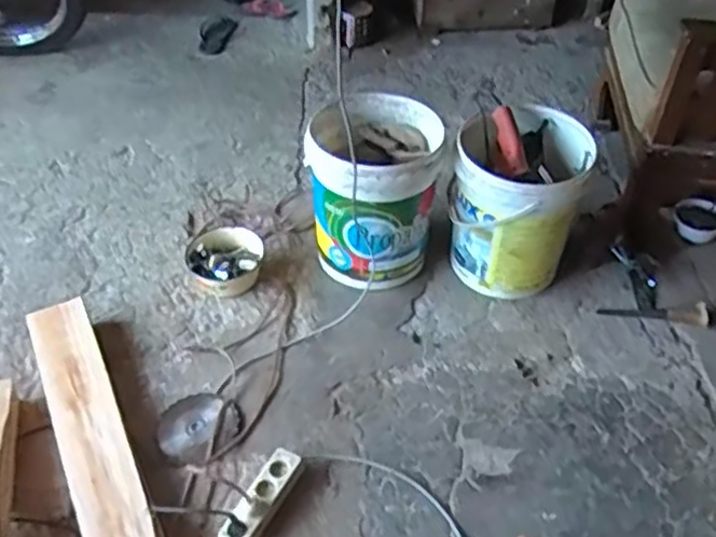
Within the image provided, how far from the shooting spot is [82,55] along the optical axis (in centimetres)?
258.6

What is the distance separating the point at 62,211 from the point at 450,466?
4.072ft

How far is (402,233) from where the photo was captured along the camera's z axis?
5.598 ft

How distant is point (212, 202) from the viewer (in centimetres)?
204.7

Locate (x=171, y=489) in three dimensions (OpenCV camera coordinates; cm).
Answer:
(-35.1, 41.7, 141.9)

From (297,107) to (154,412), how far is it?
1184 mm

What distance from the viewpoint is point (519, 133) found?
1718mm

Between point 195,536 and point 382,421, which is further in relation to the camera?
point 382,421

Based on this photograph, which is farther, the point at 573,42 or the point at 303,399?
the point at 573,42

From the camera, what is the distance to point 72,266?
6.126 feet

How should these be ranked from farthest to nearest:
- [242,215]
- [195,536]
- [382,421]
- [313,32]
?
[313,32]
[242,215]
[382,421]
[195,536]

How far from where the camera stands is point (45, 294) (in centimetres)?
180.9

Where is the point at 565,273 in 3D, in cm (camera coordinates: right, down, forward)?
(52.9, 1.2, 188.3)

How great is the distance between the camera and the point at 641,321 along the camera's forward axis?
5.704ft

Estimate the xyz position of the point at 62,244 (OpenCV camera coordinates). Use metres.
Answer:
(-0.754, -0.062, 1.924)

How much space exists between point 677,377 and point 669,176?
497 millimetres

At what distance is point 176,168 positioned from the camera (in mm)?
2161

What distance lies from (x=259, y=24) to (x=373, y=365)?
1687 millimetres

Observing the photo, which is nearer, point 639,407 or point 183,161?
point 639,407

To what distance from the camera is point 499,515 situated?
54.84 inches

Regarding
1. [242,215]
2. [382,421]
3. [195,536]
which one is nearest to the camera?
[195,536]

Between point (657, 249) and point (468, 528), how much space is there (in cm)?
97.8

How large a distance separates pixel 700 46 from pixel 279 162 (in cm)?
114.7
